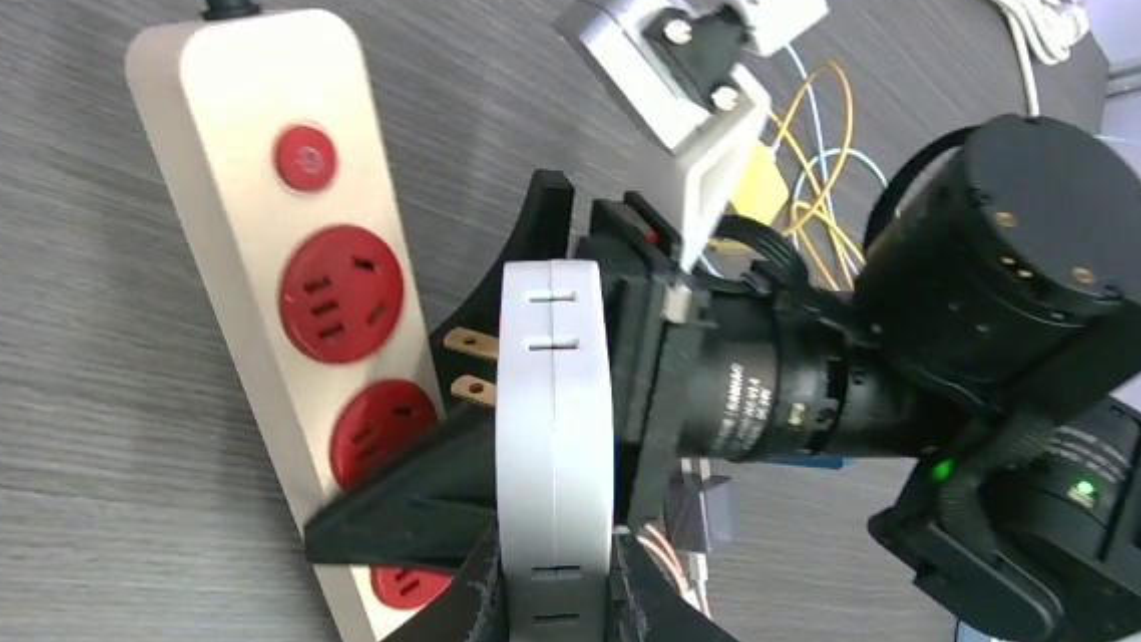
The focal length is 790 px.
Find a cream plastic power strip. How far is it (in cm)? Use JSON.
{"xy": [255, 105], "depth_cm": 17.2}
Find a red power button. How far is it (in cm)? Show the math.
Pixel: (305, 149)
Endpoints: (305, 125), (305, 191)
Size in pixels = 191 - 125 = 66 px
Real size ~ 1.5 cm
Distance from the camera = focal length * real size / size in pixels = 790 * 1.5 / 66 = 18.0 cm
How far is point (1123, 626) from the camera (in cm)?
23.0
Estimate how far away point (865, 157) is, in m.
0.510
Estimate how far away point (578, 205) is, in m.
0.360
